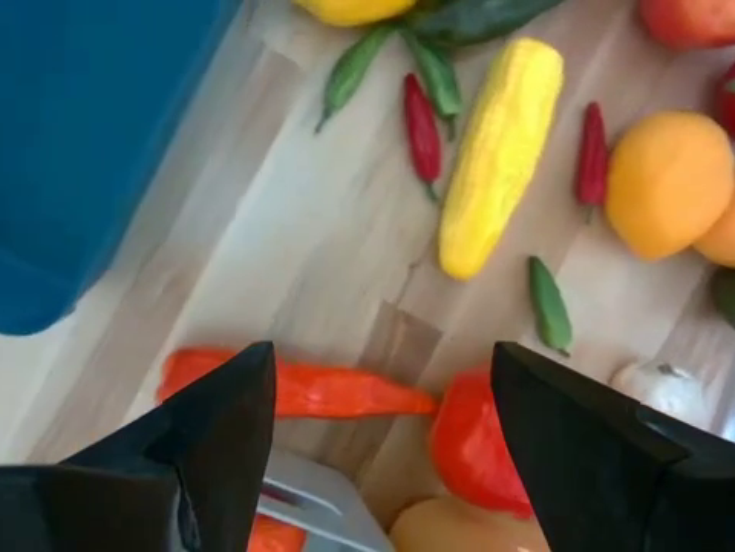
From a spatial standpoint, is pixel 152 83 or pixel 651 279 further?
pixel 651 279

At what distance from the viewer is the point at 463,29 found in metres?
0.242

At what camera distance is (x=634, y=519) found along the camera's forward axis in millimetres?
64

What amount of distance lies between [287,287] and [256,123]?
0.085m

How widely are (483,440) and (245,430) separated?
0.180 m

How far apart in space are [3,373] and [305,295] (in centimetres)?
15.5

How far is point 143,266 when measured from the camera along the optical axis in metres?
0.243

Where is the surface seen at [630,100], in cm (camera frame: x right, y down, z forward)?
(15.1, -10.1, 29.5)

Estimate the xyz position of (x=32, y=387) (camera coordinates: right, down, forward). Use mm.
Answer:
(-168, 56, 237)

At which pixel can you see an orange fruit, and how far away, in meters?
(669, 183), 0.253 meters

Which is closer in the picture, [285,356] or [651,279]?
[285,356]

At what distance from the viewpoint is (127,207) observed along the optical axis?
224mm

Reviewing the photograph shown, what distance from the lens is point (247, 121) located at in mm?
247

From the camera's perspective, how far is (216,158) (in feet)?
0.806

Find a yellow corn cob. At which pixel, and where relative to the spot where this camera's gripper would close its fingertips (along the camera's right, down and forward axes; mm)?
[501, 152], offset (61, -80, 134)

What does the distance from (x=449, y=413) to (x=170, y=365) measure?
0.450 feet

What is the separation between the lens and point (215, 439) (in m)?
0.068

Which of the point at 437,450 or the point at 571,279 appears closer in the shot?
the point at 437,450

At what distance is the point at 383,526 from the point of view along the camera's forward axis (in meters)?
0.287
